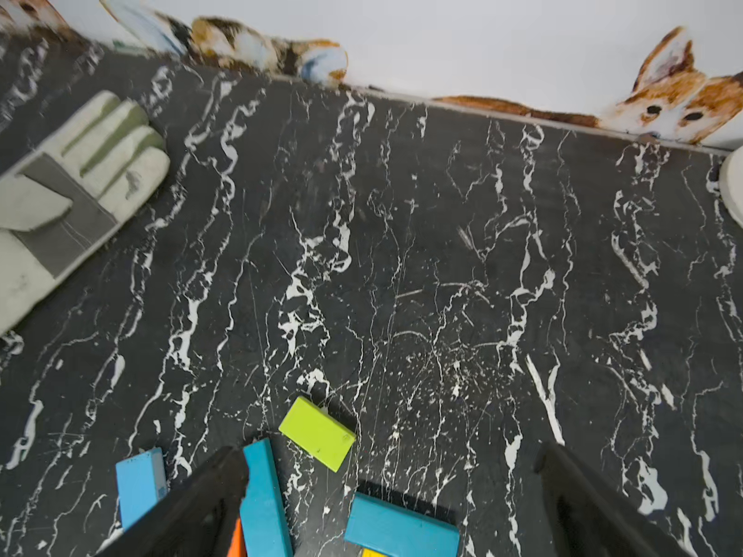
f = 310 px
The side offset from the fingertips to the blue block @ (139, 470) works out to 209 millimeters to the left.
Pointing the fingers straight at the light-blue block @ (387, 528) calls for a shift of 7 millimeters to the left and 187 millimeters down.
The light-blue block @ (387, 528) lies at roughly 249 millimeters from the camera.
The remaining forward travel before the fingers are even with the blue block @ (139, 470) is 98 millimeters.
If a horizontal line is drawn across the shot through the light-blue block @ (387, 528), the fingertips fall above it.
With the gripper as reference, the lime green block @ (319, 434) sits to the left.
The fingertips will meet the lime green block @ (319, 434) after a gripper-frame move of 65 millimeters to the left, 139 millimeters down and 121 millimeters forward.
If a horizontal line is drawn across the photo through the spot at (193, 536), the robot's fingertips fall above it.
